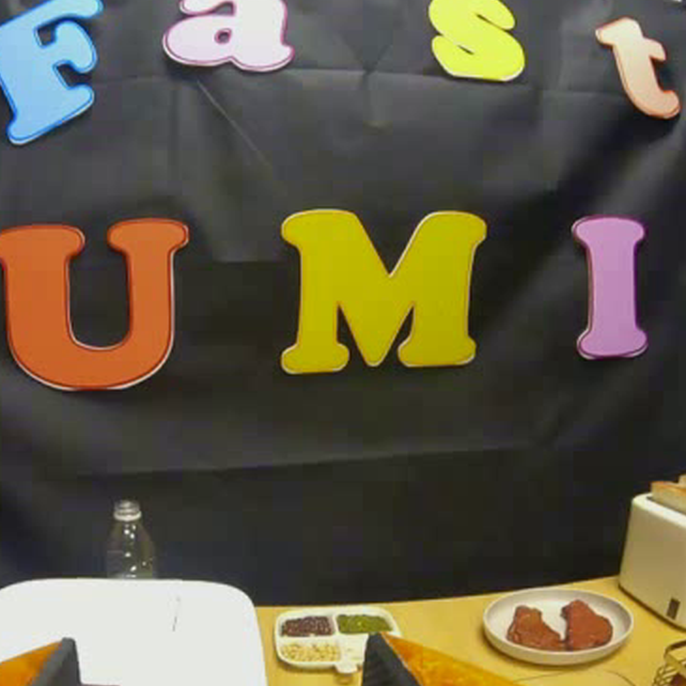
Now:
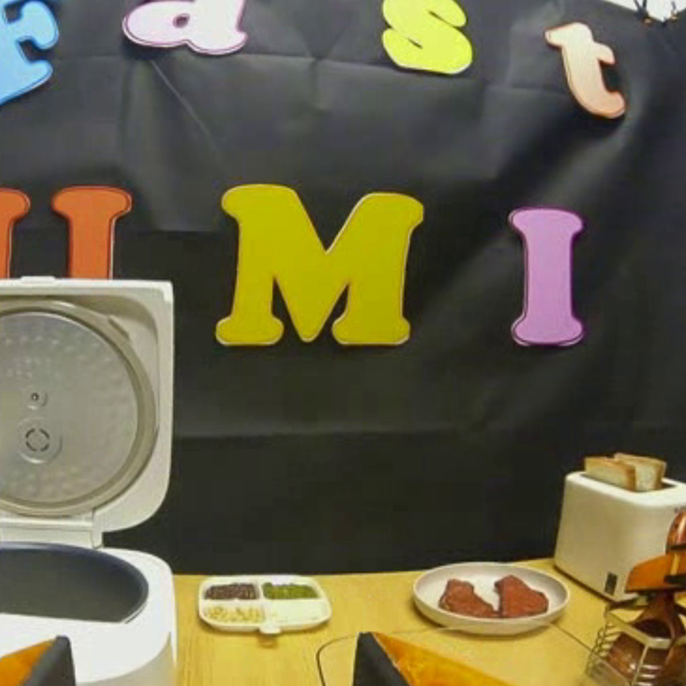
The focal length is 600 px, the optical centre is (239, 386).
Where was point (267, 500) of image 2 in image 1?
[340, 526]
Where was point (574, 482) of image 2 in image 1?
[640, 505]
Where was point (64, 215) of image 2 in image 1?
[121, 250]
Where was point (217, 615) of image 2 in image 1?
[293, 653]
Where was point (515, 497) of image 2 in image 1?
[585, 512]
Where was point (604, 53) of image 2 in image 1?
[654, 50]
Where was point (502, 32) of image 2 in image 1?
[552, 33]
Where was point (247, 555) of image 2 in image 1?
[322, 586]
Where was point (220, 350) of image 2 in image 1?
[287, 379]
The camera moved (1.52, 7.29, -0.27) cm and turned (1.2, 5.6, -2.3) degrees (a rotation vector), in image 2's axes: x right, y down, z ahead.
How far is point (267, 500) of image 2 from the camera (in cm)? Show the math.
In image 1: (340, 526)
Lens distortion: too large to triangulate
Estimated depth: about 96.0 cm
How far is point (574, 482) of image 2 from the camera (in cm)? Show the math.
In image 1: (640, 505)
Lens distortion: too large to triangulate
Estimated depth: about 71.5 cm
